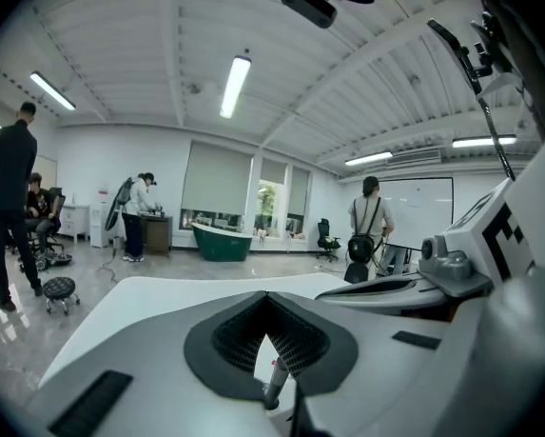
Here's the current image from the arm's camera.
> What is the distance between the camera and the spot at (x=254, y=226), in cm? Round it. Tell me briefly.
The spot at (x=254, y=226) has a depth from the camera of 384 cm.
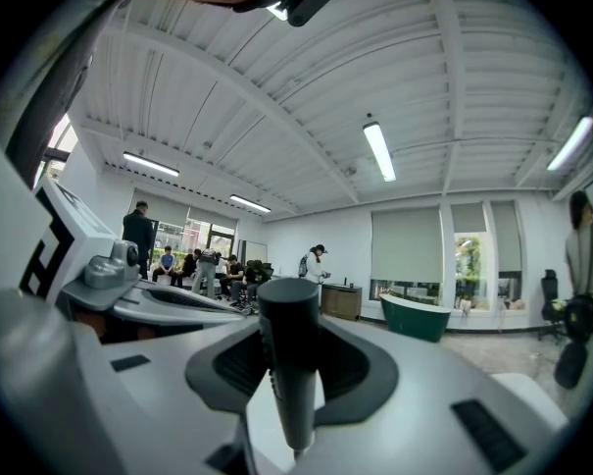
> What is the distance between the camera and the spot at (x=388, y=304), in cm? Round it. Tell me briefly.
The spot at (x=388, y=304) has a depth from the camera of 218 cm.
